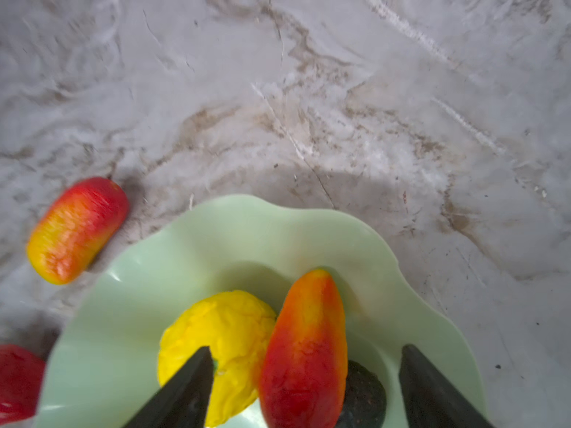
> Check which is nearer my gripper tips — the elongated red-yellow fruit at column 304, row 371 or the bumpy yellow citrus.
the elongated red-yellow fruit
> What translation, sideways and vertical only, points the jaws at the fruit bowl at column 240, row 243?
left by 4.0 cm; up by 0.5 cm
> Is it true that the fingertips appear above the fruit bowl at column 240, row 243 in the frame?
no
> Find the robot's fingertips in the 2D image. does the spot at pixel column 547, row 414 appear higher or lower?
lower
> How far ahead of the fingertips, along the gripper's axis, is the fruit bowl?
about 6.8 cm
